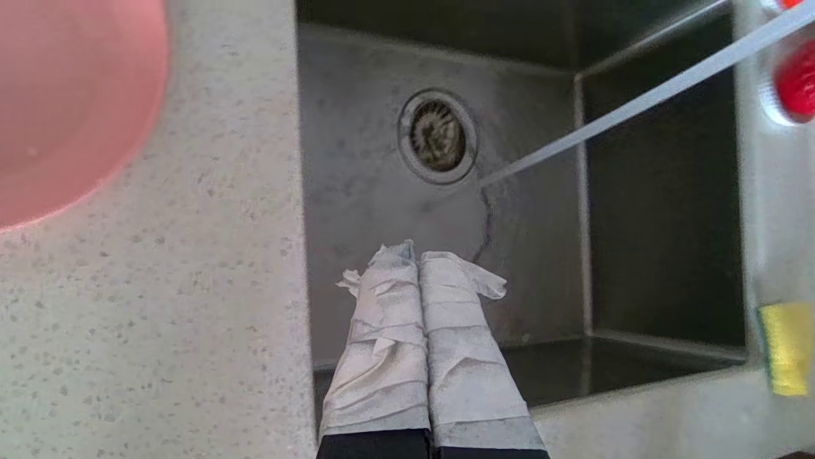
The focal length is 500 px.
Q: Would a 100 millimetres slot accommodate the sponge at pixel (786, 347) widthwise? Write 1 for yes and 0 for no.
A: 1
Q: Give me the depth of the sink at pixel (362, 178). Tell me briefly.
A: 576 millimetres.
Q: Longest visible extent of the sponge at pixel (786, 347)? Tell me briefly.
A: Around 96 millimetres, longest side.
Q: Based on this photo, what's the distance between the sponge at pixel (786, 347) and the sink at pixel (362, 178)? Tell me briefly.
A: Estimated: 478 millimetres.
